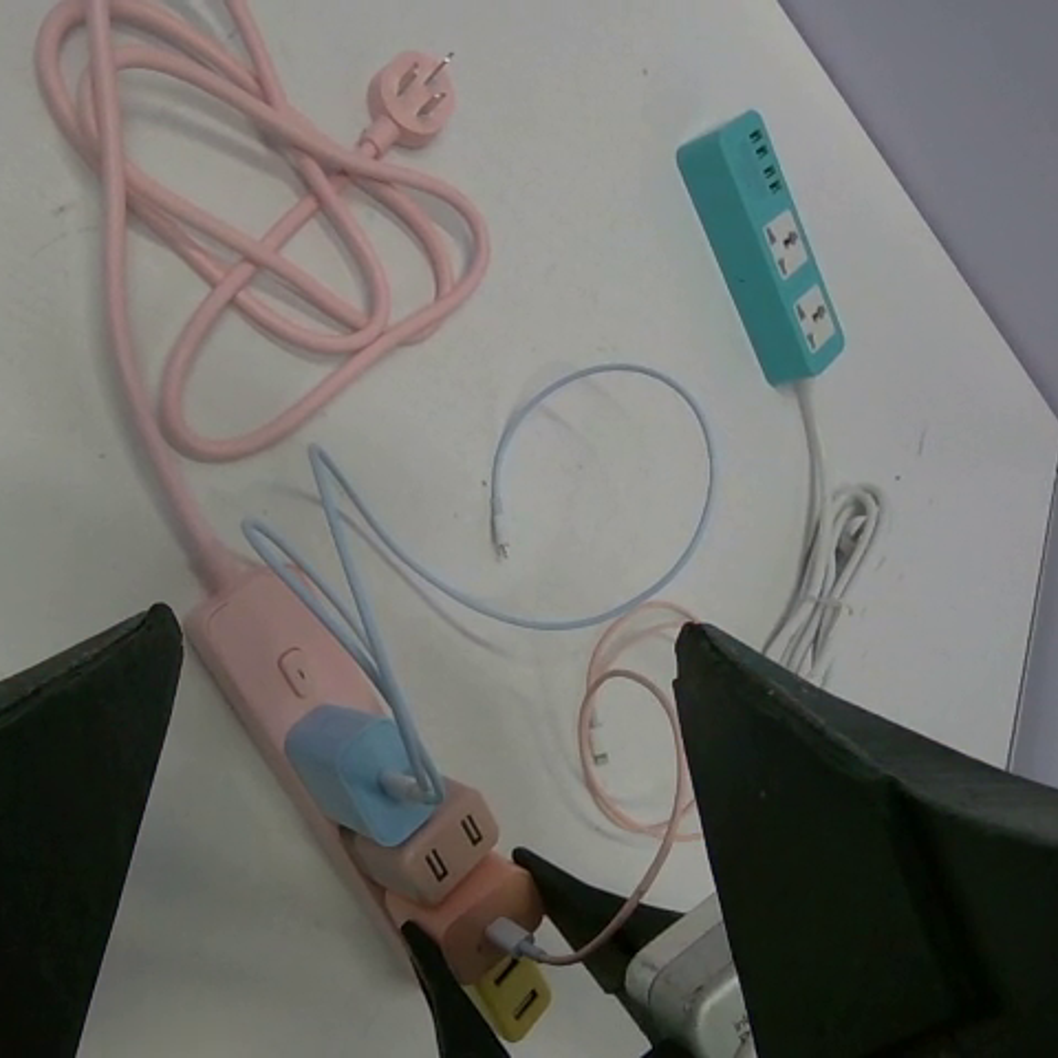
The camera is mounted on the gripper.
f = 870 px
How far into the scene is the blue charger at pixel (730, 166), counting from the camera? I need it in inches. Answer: 19.1 inches.
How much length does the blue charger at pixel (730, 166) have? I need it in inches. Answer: 6.1 inches.
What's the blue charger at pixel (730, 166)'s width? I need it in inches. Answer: 2.2 inches.
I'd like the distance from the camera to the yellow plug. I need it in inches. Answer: 12.4 inches.
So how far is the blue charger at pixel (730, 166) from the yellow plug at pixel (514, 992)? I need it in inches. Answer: 17.1 inches.
